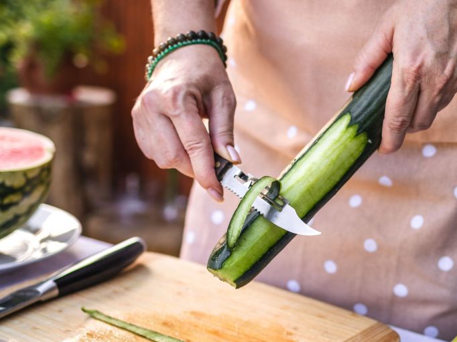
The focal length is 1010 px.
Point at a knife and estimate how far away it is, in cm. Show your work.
Location: (262, 204)
Opposite edges: (214, 156), (317, 235)
Span in the image = sqrt((317 - 214)**2 + (235 - 156)**2) = 130 px
Real span ~ 10.6 cm
Depth = focal length * real span / span in the image = 1010 * 10.6 / 130 = 82.4 cm
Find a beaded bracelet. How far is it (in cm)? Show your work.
Location: (183, 43)
Opposite edges: (147, 59), (221, 38)
Span in the image = sqrt((221 - 147)**2 + (59 - 38)**2) = 77 px
Real span ~ 7.2 cm
Depth = focal length * real span / span in the image = 1010 * 7.2 / 77 = 94.4 cm
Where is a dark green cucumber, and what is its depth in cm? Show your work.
Location: (309, 180)
Opposite edges: (225, 280), (392, 57)
Span in the image = sqrt((392 - 225)**2 + (280 - 57)**2) = 279 px
Real span ~ 23.1 cm
Depth = focal length * real span / span in the image = 1010 * 23.1 / 279 = 83.6 cm
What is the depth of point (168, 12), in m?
0.978
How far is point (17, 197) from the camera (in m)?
0.971
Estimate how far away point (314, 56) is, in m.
1.015
